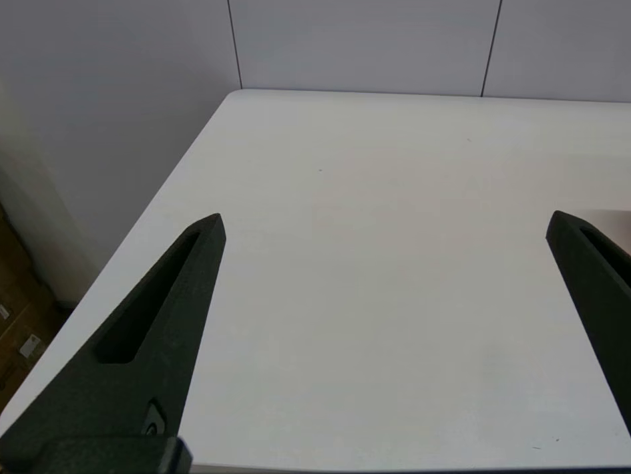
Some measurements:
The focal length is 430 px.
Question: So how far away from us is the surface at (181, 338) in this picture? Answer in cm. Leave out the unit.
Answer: 9.0

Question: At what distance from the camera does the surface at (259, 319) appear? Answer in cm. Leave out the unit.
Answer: 34.0

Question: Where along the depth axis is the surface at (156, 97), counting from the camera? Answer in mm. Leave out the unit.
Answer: 687

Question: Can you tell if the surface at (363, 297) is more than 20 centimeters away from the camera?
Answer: Yes

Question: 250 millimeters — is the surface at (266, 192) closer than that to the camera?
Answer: No

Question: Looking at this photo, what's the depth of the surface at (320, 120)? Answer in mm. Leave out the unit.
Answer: 592

